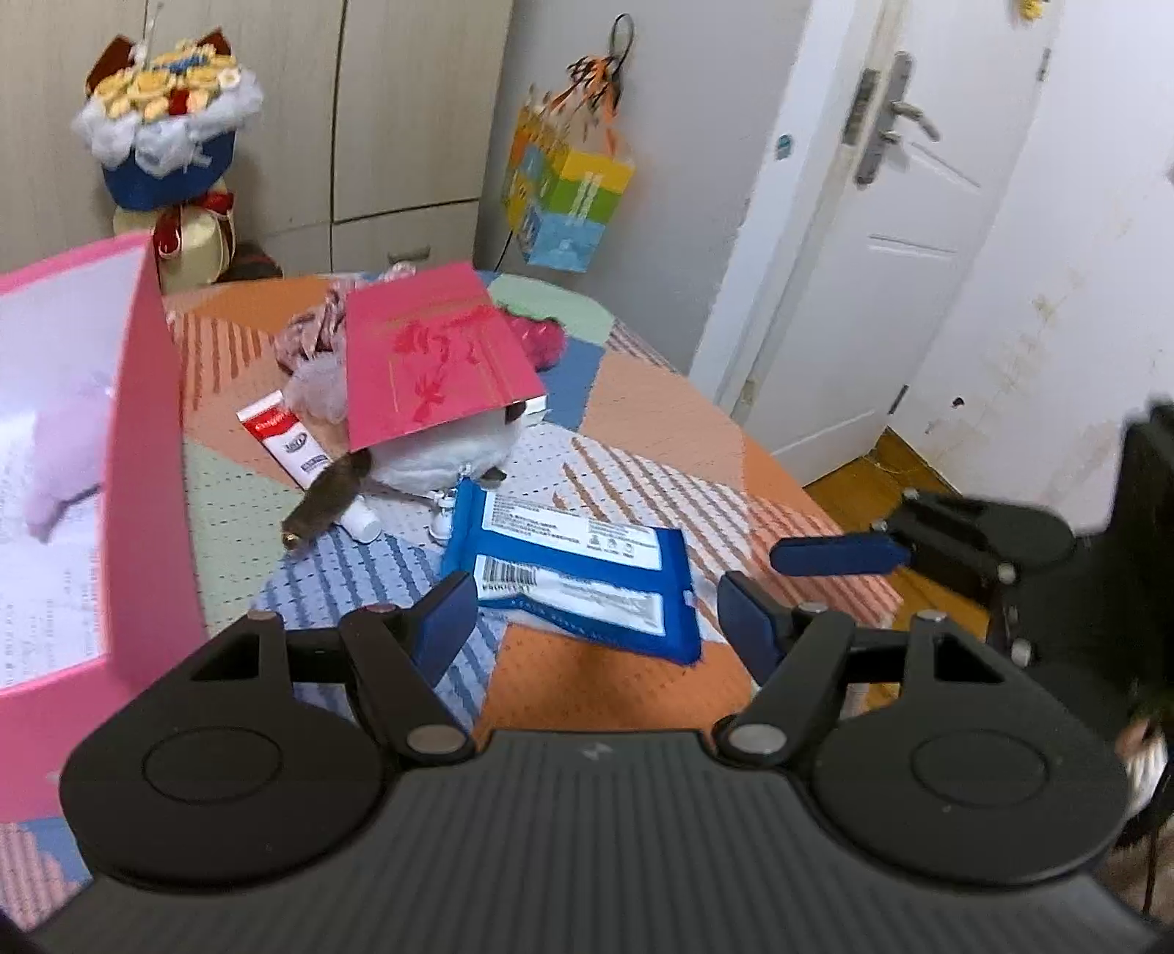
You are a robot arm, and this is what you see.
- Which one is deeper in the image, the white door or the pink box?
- the white door
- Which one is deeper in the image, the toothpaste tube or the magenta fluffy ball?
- the magenta fluffy ball
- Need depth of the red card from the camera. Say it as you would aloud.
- ten inches
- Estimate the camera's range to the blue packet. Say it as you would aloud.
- ten inches
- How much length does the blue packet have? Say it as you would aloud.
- five inches
